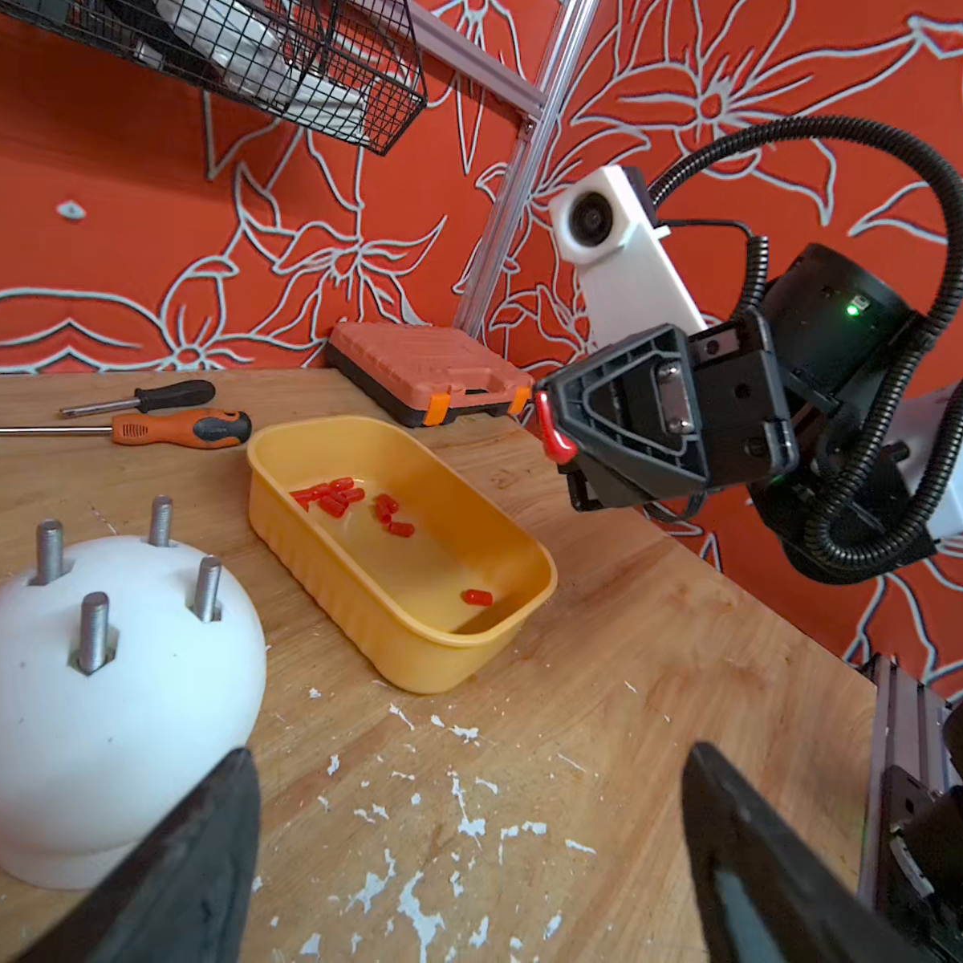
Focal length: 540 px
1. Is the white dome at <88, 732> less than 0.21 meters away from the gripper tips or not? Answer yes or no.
yes
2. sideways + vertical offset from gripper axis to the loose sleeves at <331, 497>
left by 0.121 meters; down by 0.157 meters
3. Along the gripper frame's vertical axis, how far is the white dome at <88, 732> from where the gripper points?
down by 0.070 meters
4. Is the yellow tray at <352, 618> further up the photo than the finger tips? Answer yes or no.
yes
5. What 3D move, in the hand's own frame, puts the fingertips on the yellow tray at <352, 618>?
left by 0.076 meters; down by 0.160 meters; forward by 0.217 meters
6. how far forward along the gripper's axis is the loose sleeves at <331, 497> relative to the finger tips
roughly 0.364 meters
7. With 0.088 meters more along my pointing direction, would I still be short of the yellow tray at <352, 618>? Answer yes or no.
yes
